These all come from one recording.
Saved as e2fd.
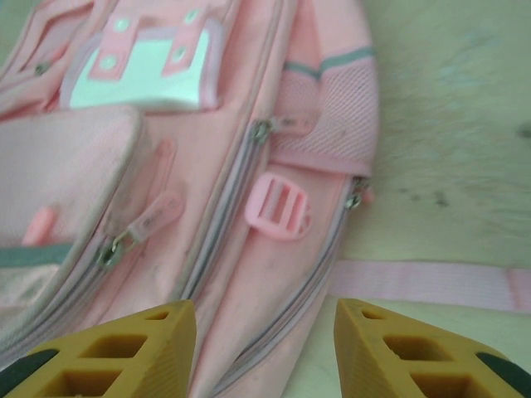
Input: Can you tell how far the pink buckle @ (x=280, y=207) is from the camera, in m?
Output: It's roughly 0.18 meters from the lens.
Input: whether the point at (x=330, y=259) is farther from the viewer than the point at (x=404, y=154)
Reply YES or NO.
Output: NO.
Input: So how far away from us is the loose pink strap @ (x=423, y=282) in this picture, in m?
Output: Maybe 0.21 meters.
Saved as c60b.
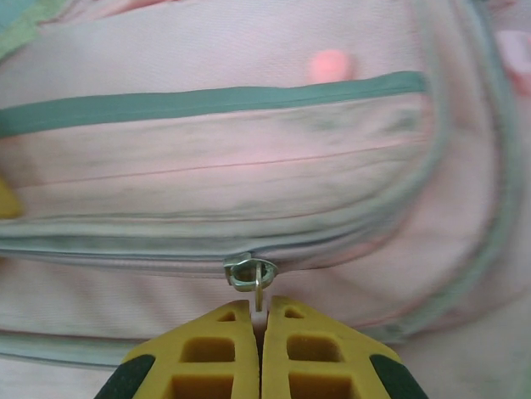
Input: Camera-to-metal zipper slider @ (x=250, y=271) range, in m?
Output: Depth: 0.09 meters.
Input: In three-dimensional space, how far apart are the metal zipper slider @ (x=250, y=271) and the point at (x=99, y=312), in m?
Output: The distance is about 0.06 meters.
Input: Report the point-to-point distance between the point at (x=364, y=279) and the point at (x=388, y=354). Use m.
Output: The distance is about 0.04 meters.
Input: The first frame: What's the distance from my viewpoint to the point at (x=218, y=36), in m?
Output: I'd say 0.21 meters.
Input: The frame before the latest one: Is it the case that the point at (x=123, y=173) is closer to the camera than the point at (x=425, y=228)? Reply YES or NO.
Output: YES.
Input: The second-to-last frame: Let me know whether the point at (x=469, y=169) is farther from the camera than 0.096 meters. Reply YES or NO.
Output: YES.
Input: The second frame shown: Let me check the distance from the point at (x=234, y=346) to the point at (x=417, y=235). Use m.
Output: Estimated: 0.07 meters.
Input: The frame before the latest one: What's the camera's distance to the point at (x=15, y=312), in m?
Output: Maybe 0.14 meters.
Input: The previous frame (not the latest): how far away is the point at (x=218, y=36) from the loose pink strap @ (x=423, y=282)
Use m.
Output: 0.21 meters or so.
